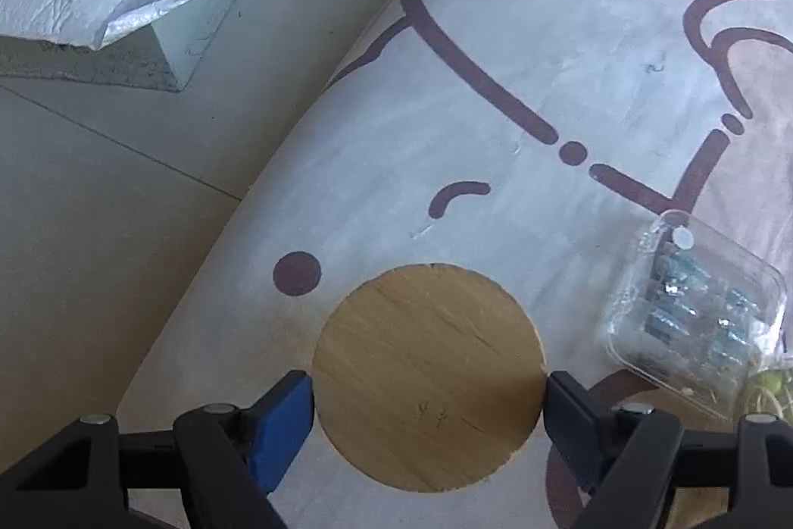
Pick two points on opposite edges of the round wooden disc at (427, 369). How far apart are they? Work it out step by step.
Actual size ≈ 6.3 cm
Opposite edges: (421, 264), (436, 490)
Size in the image = √((436 − 421)² + (490 − 264)²) = 226 px
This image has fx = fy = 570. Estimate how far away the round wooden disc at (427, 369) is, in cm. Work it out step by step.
Distance from the camera = focal length × actual size / size in the image = 570 × 6.3 / 226 = 15.9 cm
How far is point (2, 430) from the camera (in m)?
0.344
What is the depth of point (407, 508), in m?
0.188
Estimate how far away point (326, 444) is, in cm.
19.6
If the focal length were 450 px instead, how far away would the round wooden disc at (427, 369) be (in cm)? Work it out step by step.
Distance from the camera = focal length × actual size / size in the image = 450 × 6.3 / 226 = 12.5 cm
